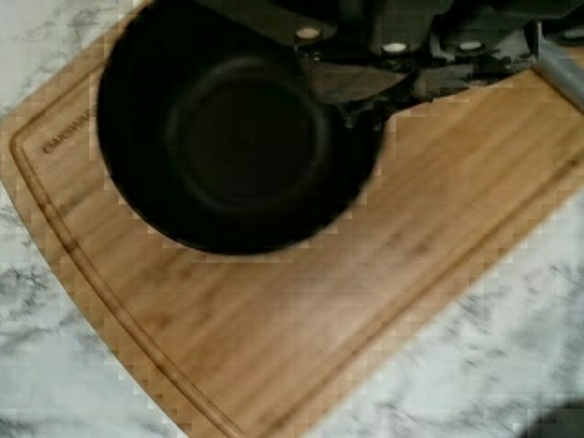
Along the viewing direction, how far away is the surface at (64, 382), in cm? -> Approximately 38.1 centimetres.
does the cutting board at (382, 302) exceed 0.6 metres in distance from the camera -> no
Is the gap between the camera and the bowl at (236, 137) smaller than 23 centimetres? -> no
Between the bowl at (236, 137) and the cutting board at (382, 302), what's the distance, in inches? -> Estimated: 5.8 inches.
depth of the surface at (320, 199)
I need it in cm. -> Around 36.3 centimetres.
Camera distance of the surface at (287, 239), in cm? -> 32.3 centimetres, roughly.
